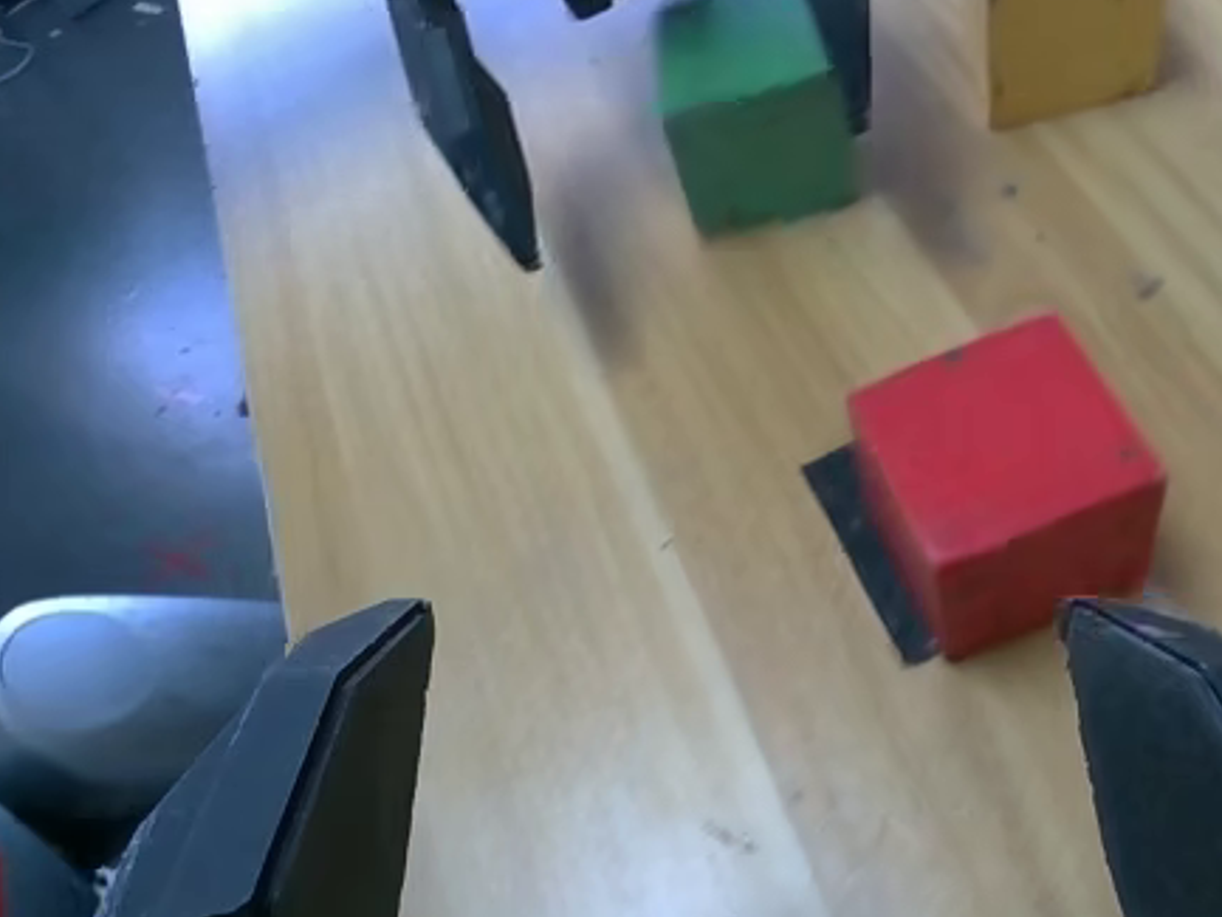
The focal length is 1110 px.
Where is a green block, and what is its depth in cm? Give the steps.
Pixel: (749, 91)
Opposite edges: (667, 132), (835, 82)
Apparent span = sqrt((835 - 667)**2 + (132 - 82)**2) = 175 px
Actual span ~ 4.0 cm
Distance from the camera = focal length * actual span / apparent span = 1110 * 4.0 / 175 = 25.4 cm
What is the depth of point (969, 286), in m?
0.26
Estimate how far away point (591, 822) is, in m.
0.22
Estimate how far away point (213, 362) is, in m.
1.62
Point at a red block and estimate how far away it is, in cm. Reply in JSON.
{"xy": [1014, 486], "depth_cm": 18.8}
